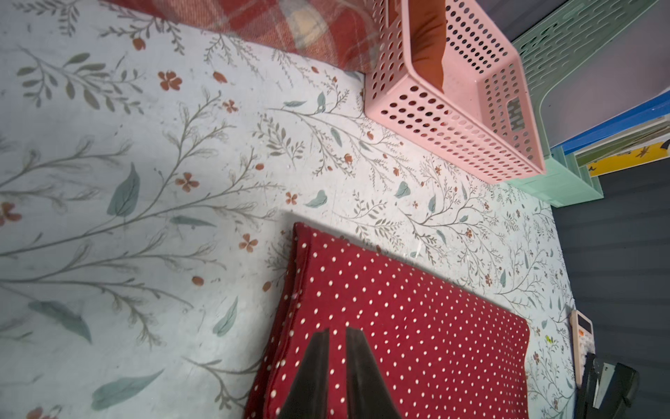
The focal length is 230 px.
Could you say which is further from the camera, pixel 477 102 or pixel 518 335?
pixel 477 102

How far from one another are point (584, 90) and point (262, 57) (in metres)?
0.508

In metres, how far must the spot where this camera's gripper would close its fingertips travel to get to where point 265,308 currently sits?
0.108

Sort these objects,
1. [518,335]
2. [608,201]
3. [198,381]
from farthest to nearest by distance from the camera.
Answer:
[608,201] > [518,335] > [198,381]

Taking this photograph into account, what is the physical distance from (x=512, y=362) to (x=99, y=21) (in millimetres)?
550

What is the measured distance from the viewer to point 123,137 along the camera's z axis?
161mm

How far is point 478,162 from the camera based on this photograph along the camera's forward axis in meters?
0.376

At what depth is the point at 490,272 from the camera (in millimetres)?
376

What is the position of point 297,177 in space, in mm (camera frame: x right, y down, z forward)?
(-36, -29, 229)

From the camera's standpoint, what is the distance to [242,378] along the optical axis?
6.57 inches

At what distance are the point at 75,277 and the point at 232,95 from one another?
164mm

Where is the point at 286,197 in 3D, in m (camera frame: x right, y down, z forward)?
(-0.044, -0.010, 0.217)

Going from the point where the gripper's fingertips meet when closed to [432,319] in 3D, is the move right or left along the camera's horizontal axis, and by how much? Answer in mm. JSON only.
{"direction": "right", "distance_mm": 106}

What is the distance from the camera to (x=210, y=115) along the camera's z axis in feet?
0.646

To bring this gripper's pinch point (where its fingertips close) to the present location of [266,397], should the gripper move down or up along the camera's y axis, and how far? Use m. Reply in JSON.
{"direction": "down", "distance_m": 0.073}

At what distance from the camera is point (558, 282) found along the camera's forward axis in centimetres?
51.3

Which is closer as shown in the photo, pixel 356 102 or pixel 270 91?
pixel 270 91

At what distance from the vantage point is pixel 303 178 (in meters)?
0.231

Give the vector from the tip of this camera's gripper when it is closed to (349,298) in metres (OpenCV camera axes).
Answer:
(0.013, 0.021, 0.107)

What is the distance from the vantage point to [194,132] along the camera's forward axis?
0.187 metres

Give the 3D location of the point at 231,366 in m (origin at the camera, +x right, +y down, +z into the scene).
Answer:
(-0.073, 0.104, 0.165)

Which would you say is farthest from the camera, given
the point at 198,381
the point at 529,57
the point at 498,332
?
the point at 529,57

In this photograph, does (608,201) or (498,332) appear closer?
(498,332)

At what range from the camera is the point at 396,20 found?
270 millimetres

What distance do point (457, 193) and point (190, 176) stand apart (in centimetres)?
36.8

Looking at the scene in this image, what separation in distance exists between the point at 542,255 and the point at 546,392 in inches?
9.65

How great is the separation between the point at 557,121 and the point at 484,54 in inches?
7.01
